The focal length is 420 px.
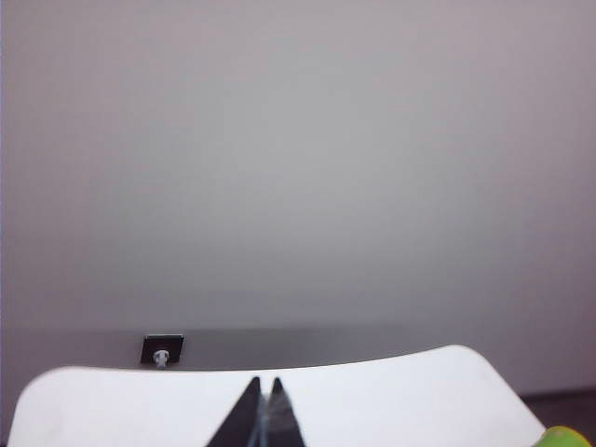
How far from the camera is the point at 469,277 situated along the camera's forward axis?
1.202 m

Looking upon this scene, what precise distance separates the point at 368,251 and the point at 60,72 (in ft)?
2.372

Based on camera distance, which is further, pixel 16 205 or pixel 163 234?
pixel 163 234

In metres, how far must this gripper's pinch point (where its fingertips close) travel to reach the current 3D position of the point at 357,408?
0.556

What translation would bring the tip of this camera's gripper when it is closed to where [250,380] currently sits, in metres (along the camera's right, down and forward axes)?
(-0.067, 0.179, 0.494)

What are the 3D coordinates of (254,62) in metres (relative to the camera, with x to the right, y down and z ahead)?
(-0.088, -0.279, 0.732)

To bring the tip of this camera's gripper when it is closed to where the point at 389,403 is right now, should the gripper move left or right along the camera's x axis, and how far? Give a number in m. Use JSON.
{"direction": "right", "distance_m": 0.132}

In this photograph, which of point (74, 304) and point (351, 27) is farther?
point (74, 304)

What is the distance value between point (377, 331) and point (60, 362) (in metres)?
0.789

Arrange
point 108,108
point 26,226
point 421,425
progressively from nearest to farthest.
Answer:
point 421,425 < point 108,108 < point 26,226

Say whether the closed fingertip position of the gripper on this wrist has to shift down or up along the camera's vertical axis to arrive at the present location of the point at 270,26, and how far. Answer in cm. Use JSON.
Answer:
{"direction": "up", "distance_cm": 36.9}

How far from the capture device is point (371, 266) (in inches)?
42.05

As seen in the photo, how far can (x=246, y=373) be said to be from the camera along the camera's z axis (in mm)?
596

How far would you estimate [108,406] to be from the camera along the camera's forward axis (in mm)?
497

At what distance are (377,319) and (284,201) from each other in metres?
0.487

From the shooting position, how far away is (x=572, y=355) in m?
1.618

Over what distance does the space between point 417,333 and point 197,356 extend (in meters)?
0.640

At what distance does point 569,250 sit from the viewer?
1273mm

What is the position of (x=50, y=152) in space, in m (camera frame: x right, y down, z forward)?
(-0.424, -0.120, 0.706)

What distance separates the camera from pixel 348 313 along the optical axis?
112.7 centimetres

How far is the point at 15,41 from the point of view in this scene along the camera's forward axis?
61.4 centimetres

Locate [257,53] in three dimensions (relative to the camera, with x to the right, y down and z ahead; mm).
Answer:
(-83, -293, 725)

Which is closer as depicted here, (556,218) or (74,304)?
(74,304)

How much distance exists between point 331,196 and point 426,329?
588 mm

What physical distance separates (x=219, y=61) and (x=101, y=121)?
0.718 feet

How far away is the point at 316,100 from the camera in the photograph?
0.800 m

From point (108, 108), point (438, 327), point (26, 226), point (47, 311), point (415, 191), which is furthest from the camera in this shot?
point (438, 327)
